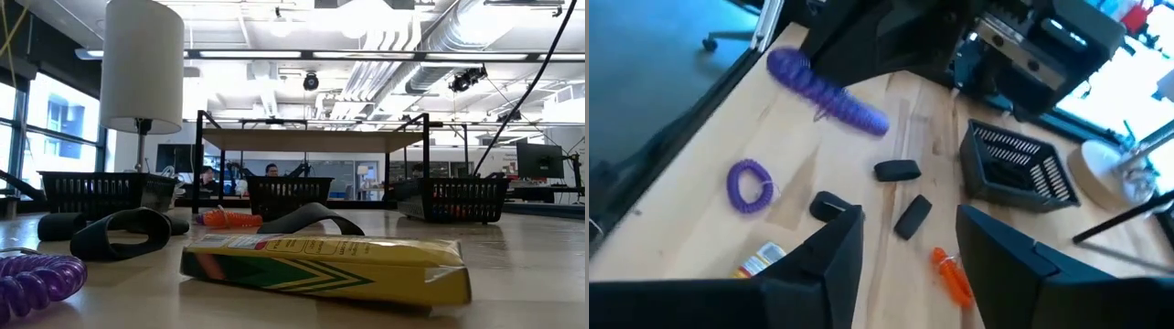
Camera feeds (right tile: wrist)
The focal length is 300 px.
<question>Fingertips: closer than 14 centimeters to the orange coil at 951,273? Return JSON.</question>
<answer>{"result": false}</answer>
